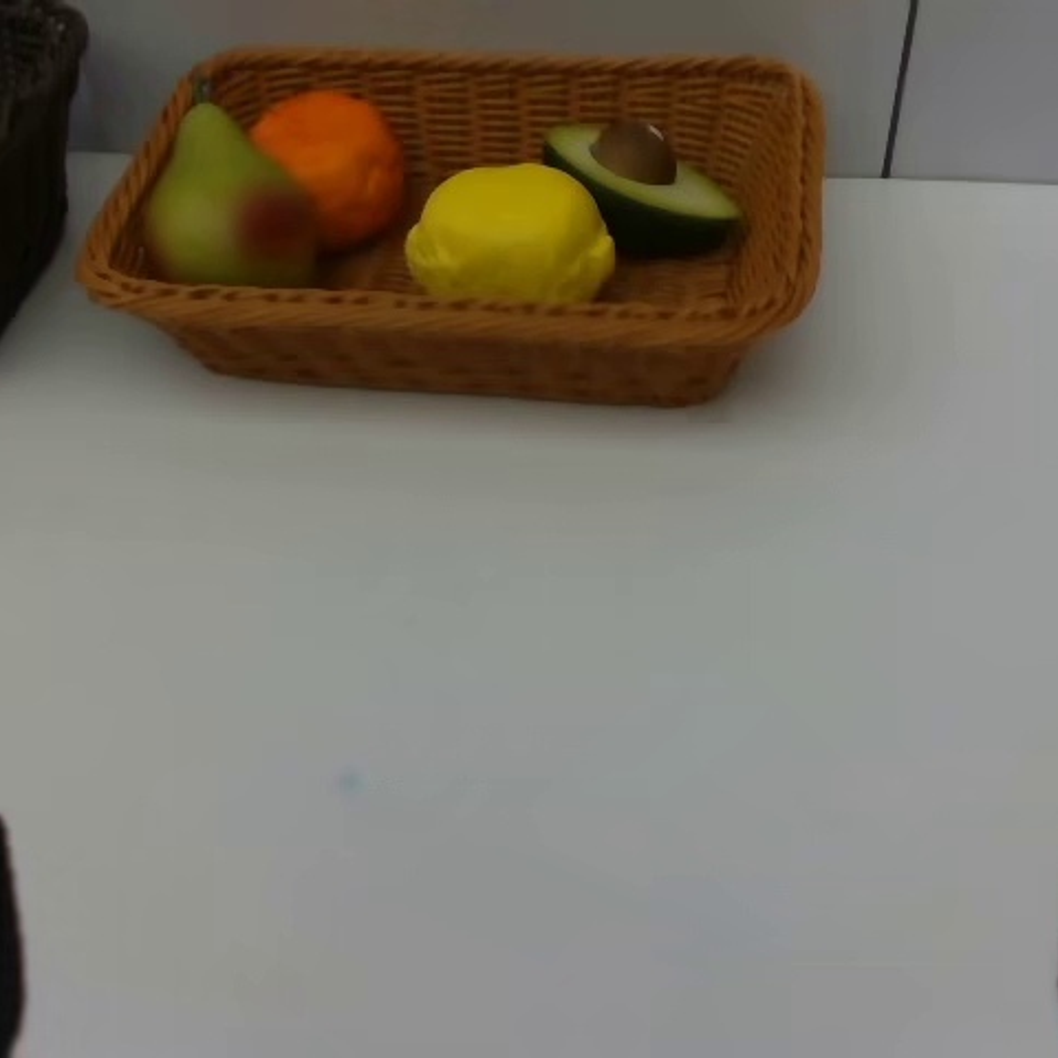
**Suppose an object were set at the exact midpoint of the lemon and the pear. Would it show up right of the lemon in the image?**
no

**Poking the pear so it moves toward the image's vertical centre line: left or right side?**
left

